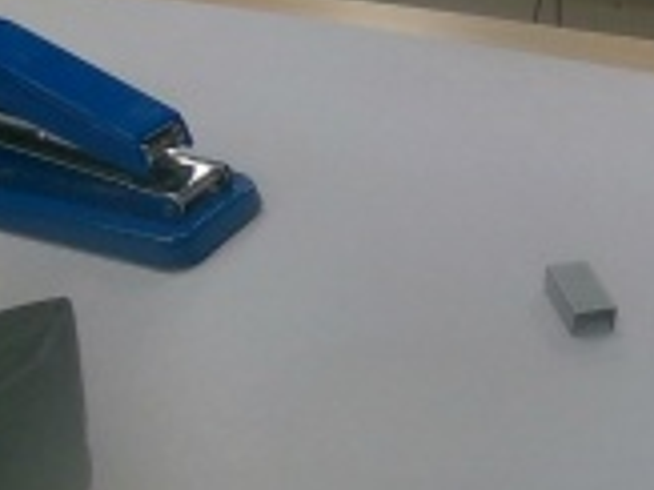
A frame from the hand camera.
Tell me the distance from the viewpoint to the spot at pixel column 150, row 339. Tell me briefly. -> Somewhere near 246 millimeters.
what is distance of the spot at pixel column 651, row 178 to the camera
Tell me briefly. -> About 305 millimeters from the camera.
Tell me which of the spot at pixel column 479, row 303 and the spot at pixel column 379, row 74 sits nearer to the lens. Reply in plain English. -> The spot at pixel column 479, row 303, by the look of it.
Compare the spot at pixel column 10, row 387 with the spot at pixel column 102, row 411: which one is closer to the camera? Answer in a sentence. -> The spot at pixel column 10, row 387 sits closer.
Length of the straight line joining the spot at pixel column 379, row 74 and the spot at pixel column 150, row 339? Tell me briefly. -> approx 200 millimeters
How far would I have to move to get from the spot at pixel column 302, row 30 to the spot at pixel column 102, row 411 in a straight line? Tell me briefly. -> Just about 278 millimeters.
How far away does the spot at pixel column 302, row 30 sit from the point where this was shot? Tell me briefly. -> About 452 millimeters from the camera.
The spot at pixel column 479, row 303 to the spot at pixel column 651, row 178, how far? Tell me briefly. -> Just about 101 millimeters.
